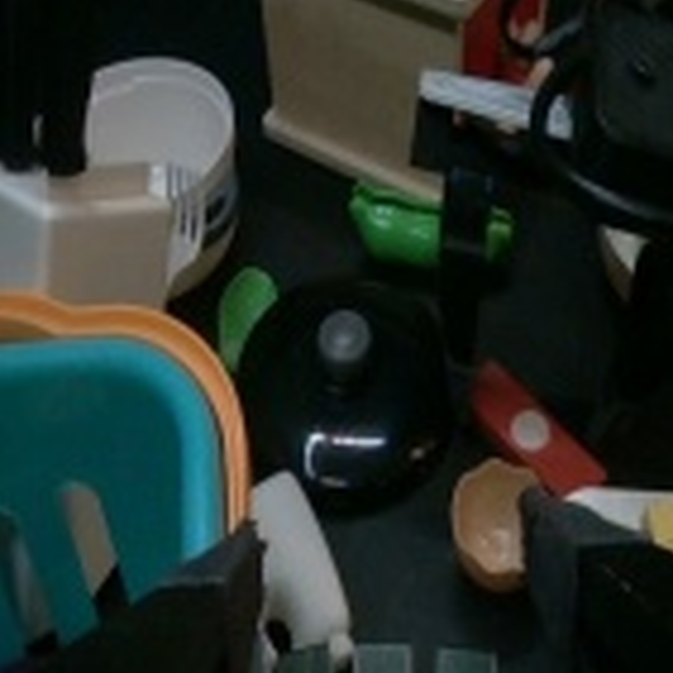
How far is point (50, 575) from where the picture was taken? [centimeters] 27.3
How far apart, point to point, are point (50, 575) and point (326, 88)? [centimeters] 29.3
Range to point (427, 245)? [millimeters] 427
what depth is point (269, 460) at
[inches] 14.1
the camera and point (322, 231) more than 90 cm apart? nope
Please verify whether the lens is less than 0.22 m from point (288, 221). nope
